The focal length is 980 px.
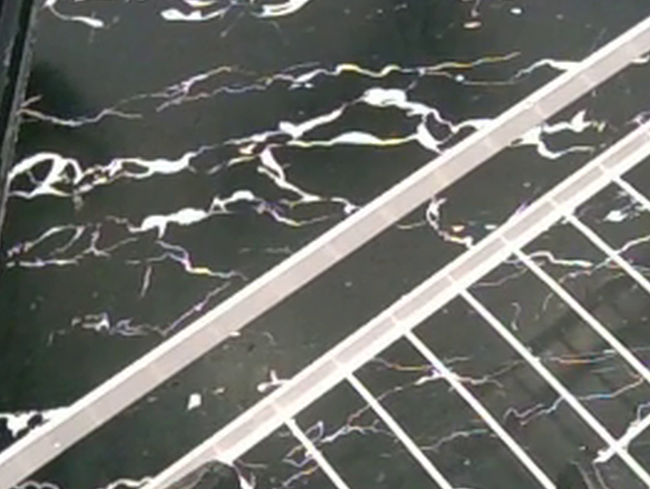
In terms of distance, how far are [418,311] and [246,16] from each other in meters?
0.24

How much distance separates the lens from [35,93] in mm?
532

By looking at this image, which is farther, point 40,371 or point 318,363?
point 40,371

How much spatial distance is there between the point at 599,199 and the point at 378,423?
0.14 meters

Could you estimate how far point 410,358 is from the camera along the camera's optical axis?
397 mm

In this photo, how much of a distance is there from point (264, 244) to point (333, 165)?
2.06 inches

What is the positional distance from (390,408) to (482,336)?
0.160ft

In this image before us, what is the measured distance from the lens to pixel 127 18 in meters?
0.55

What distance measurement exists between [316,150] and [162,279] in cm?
9.5

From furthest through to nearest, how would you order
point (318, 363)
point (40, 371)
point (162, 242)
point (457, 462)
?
point (162, 242)
point (40, 371)
point (457, 462)
point (318, 363)

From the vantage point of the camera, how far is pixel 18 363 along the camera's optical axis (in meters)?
0.43

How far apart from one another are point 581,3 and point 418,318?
230 millimetres

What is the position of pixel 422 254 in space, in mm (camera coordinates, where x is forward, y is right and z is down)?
(428, 43, 5)

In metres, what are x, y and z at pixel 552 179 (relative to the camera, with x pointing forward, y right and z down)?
(0.439, 0.103, -0.029)

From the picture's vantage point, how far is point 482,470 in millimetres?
362

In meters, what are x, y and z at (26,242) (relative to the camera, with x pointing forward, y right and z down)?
(0.473, -0.136, 0.000)

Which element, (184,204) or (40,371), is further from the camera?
(184,204)

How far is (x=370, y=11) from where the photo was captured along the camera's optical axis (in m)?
0.53

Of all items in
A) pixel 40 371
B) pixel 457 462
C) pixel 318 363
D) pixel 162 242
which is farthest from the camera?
pixel 162 242

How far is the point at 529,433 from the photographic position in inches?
14.48

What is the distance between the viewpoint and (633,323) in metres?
0.39

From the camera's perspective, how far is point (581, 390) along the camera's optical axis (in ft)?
1.23
